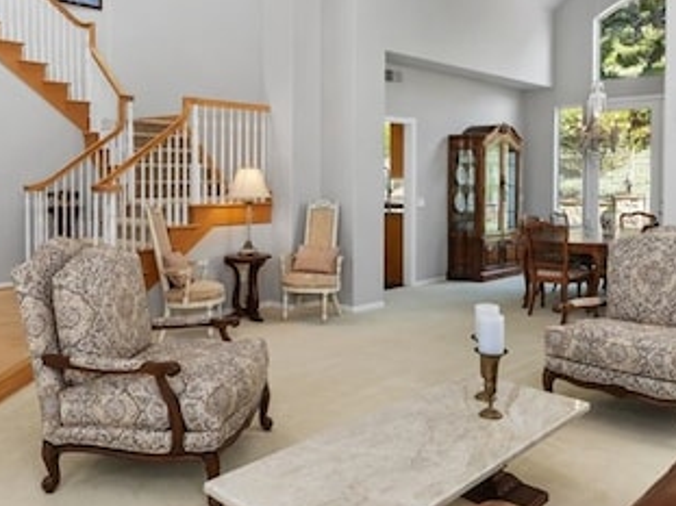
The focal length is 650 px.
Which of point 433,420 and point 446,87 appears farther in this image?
point 446,87

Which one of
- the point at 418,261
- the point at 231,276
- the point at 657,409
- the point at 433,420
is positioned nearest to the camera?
the point at 433,420

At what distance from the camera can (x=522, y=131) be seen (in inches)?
409

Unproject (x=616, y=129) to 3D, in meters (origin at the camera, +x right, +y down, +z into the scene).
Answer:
(4.10, -1.85, 9.43)

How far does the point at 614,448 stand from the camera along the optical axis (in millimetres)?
3497

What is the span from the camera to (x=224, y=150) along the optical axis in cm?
651

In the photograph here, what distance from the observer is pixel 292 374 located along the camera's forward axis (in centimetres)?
468

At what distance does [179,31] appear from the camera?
8.06 m

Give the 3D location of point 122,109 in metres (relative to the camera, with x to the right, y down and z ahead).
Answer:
(-2.40, -1.62, 7.14)

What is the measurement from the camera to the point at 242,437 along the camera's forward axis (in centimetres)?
358

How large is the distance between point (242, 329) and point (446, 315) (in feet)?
6.82

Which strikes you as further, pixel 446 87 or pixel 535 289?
pixel 446 87

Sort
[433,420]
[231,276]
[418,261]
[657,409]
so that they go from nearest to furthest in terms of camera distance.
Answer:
[433,420] → [657,409] → [231,276] → [418,261]

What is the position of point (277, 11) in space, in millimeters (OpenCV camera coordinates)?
(-642, -2552, 6625)

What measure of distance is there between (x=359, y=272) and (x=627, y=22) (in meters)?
5.98

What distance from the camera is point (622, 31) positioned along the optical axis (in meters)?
9.36

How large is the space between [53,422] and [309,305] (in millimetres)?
4026

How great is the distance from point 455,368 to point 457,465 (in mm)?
2561

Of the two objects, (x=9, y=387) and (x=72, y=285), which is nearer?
(x=72, y=285)

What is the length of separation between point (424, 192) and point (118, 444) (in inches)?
254

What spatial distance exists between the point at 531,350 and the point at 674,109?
2.14 meters

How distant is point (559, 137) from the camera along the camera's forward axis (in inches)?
396

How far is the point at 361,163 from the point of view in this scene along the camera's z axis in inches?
261
